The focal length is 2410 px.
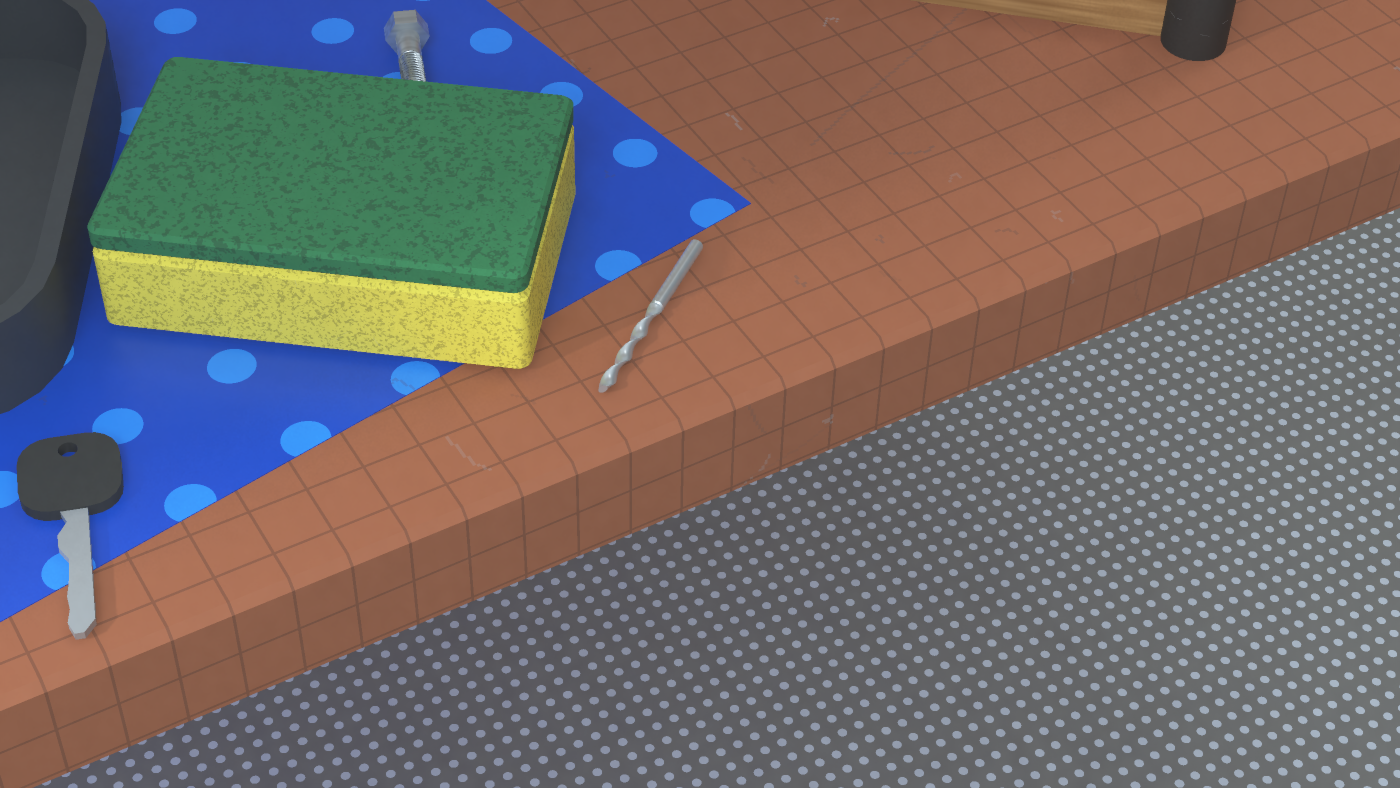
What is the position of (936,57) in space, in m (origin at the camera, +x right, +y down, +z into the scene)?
(0.059, -0.083, 0.596)

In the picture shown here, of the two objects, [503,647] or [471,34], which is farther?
[503,647]

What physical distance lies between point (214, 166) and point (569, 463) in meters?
0.102

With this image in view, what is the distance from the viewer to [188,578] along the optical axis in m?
0.474

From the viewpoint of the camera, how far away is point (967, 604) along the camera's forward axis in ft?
4.483

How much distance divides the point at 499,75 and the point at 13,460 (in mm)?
159

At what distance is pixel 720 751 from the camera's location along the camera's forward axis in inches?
50.84

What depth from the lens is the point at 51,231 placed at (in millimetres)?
509

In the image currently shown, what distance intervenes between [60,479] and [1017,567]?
0.956 metres

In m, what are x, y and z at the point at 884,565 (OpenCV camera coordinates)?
(0.106, 0.099, 1.386)

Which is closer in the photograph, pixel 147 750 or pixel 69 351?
pixel 69 351

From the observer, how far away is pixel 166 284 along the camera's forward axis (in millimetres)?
509

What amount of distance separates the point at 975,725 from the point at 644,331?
0.824 metres

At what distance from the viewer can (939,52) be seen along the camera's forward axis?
0.597 meters

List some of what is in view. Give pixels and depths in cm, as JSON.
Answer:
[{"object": "key", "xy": [72, 502], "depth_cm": 48.3}, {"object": "bolt", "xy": [408, 42], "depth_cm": 58.3}]

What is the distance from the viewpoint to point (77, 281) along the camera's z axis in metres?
0.523

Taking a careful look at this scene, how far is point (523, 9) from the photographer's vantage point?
0.606 meters

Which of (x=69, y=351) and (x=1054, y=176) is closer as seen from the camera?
(x=69, y=351)
